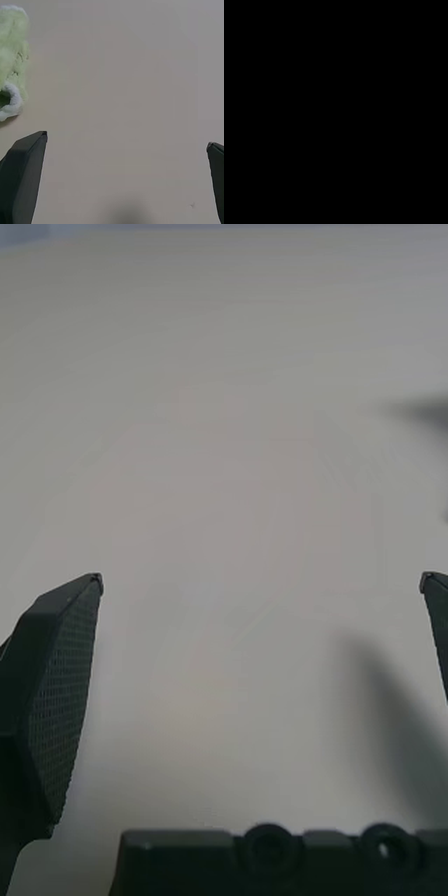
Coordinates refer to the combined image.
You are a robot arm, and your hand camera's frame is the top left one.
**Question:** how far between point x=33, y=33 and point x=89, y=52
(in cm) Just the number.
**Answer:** 7.4

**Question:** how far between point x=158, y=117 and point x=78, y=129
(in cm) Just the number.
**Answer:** 5.7

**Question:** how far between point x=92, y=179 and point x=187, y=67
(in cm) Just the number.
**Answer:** 13.1

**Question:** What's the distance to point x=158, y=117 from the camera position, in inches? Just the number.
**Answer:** 8.1

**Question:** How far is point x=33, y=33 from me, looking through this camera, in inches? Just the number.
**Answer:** 12.0

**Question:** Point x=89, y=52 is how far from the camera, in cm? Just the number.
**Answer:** 27.1

